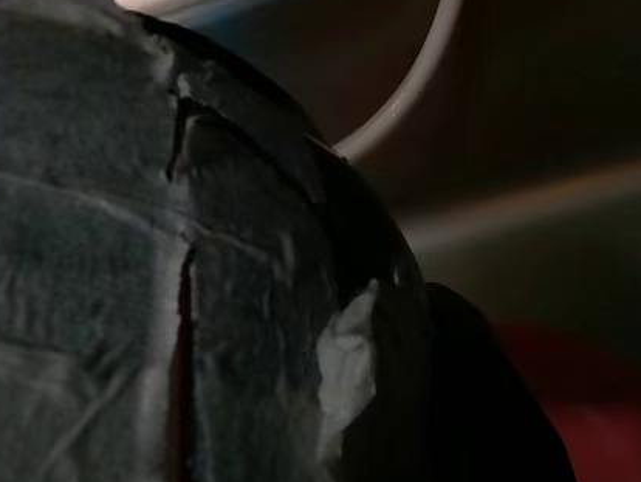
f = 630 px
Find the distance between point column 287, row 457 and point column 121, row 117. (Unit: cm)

4 cm.

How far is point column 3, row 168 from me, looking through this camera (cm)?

6 cm.

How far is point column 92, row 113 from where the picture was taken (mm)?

66 mm.

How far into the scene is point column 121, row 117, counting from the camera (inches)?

3 in.

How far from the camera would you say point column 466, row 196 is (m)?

0.36 m.

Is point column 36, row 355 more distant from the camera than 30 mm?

Yes.

